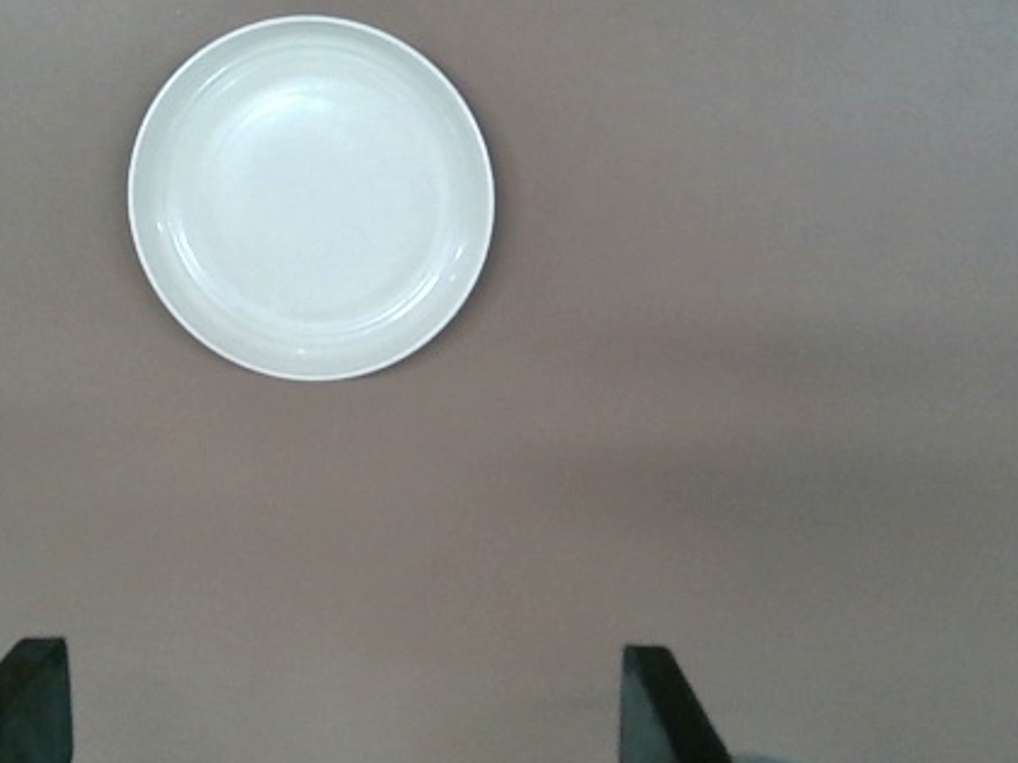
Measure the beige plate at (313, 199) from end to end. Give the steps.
Actual size ≈ 20.0 cm
Endpoints: (127, 199), (495, 199)
Size in pixels = 495 - 127 = 368 px
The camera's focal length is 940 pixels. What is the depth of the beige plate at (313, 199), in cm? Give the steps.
Distance = focal length · actual size / size in pixels = 940 · 20.0 / 368 = 51.1 cm
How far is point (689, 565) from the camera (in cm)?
57.9
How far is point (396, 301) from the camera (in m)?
0.539
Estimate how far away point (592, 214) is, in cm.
53.5
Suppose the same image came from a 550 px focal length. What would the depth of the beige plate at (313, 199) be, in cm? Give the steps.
Distance = focal length · actual size / size in pixels = 550 · 20.0 / 368 = 29.9 cm
